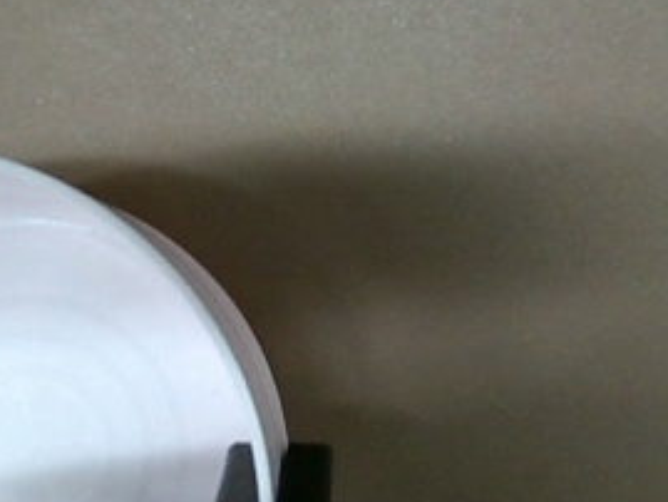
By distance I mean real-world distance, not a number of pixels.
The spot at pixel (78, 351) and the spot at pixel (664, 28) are thirteen centimetres apart.
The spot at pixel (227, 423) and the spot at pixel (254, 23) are eight centimetres apart.
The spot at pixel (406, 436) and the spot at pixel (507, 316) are three centimetres apart.
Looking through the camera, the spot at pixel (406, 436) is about nineteen centimetres away.
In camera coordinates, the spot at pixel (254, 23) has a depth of eighteen centimetres.
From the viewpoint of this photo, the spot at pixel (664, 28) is eighteen centimetres away.
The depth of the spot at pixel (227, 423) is nineteen centimetres.
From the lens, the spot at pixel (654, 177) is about nineteen centimetres away.
